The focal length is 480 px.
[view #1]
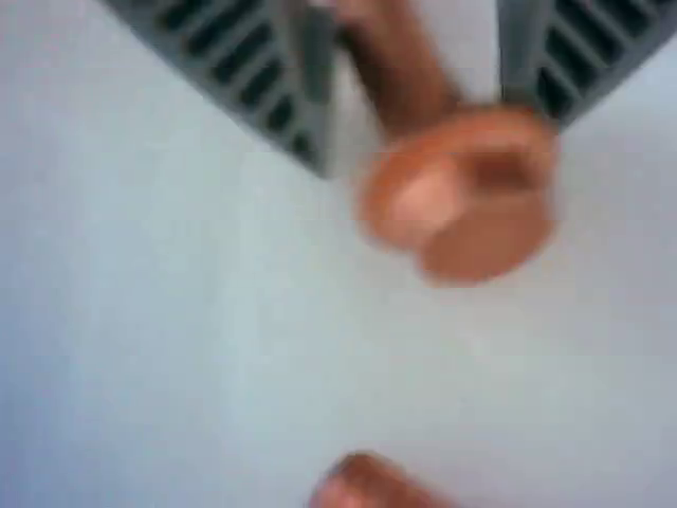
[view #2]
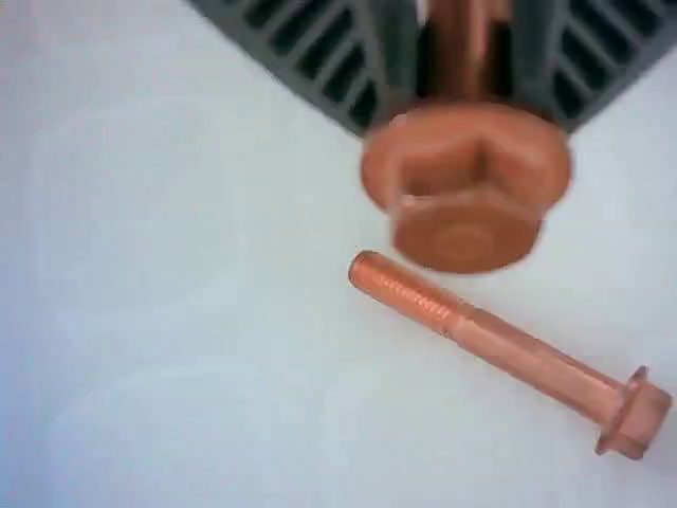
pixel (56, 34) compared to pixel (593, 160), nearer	pixel (56, 34)
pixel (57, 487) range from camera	9.5 inches
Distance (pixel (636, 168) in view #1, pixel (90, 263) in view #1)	6.1 inches
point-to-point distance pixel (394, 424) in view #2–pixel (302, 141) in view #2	6.3 inches
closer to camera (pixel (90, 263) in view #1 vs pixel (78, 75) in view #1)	pixel (78, 75) in view #1
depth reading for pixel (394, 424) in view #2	10.3 inches
